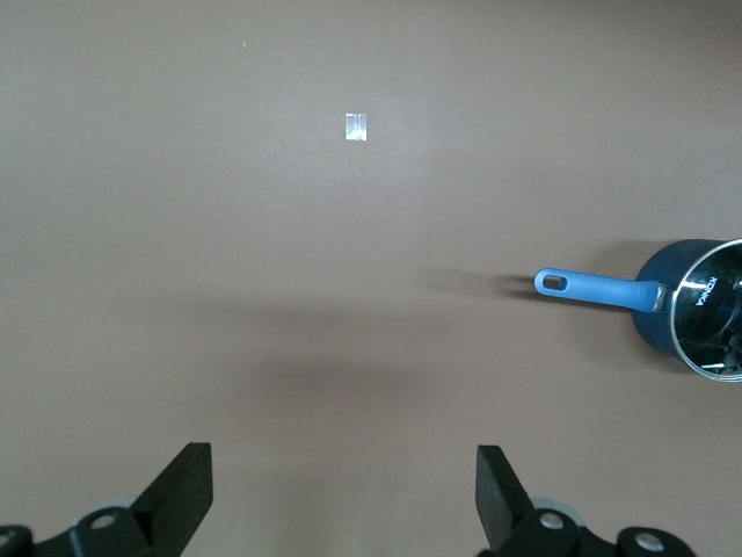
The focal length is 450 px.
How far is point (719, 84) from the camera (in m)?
0.559
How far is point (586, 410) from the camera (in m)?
0.616
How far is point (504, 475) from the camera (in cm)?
12.7
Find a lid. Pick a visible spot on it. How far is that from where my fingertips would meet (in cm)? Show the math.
Where the fingertips would meet: at (346, 453), depth ~ 16.4 cm
Lid: at (707, 301), depth ~ 55.1 cm
Ahead = object depth - fingertip depth = 55.1 - 16.4 = 38.7 cm
Right of the fingertips ~ 42.2 cm
Down from the fingertips ~ -4.1 cm
Straight-line distance = sqrt(ahead**2 + right**2 + down**2) = sqrt(38.7**2 + 42.2**2 + (-4.1)**2) = 57.4 cm
